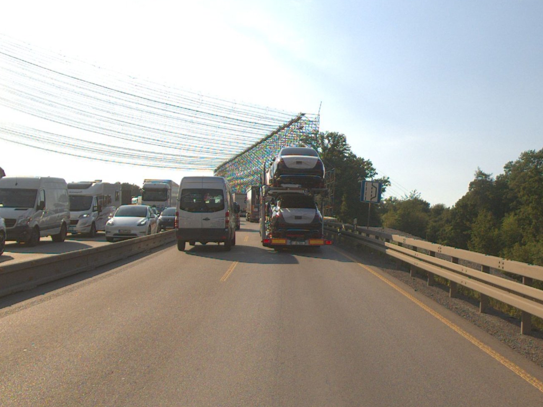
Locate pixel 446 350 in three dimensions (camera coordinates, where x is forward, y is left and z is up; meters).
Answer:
(7.54, -1.98, -1.58)

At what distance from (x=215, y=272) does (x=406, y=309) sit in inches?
268

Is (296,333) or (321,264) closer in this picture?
(296,333)

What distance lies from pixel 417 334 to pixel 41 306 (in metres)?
5.92

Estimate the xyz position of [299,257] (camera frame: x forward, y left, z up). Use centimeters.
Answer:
(2173, -91, -167)

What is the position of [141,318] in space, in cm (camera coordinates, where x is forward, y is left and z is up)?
(956, 181, -153)

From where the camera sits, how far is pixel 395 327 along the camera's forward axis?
9.09 meters

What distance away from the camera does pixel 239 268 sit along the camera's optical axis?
17713mm

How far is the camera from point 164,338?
8.13 metres

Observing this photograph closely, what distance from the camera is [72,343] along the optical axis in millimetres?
7777

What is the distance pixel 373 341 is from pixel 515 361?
171cm

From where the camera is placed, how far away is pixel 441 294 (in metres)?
13.0

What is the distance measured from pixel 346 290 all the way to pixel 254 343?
566 centimetres

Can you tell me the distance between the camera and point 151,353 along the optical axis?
23.6 ft

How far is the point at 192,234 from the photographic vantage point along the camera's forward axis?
2364 cm

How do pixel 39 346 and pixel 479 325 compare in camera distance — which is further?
pixel 479 325

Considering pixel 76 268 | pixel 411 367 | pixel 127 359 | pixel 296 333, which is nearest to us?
pixel 411 367

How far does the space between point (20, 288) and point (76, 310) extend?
2645 millimetres

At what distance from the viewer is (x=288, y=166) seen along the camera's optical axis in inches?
948

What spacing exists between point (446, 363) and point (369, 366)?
2.73 ft

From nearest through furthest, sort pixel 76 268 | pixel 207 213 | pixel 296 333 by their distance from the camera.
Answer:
pixel 296 333 < pixel 76 268 < pixel 207 213

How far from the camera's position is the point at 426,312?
34.2 ft

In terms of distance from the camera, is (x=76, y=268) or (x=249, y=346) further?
(x=76, y=268)
